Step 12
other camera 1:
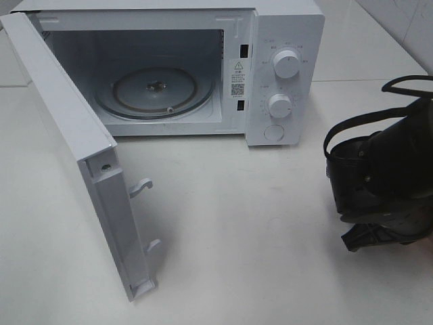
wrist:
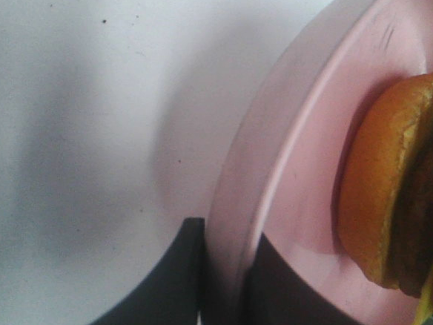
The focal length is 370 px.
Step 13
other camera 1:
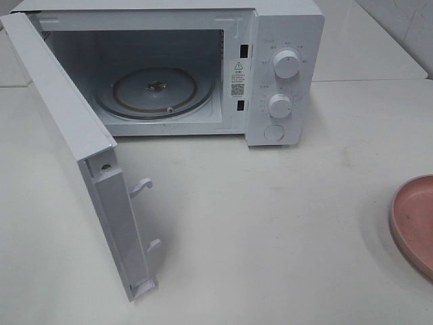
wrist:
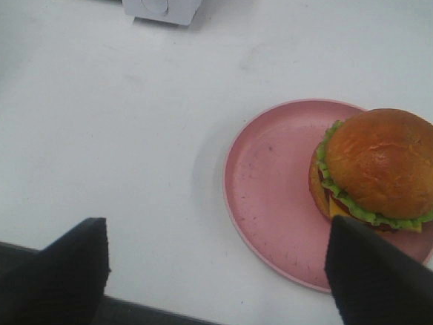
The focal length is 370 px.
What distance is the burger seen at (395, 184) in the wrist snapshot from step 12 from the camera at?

14.2cm

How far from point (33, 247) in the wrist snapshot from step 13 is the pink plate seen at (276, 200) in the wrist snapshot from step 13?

24.1cm

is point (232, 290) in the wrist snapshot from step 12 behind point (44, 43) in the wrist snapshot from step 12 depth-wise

no

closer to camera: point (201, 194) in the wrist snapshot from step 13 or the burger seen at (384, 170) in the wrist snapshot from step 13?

the burger seen at (384, 170) in the wrist snapshot from step 13

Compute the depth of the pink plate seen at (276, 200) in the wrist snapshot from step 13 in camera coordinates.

37.9cm

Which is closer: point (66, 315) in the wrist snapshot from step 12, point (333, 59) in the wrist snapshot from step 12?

point (333, 59) in the wrist snapshot from step 12

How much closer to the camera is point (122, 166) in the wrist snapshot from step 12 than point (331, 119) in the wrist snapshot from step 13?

26.5cm

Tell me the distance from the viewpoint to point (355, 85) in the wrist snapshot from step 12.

14.1cm

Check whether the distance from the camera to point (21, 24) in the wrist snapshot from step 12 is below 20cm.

yes

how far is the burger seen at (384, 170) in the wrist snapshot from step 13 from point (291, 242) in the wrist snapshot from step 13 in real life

11.7cm

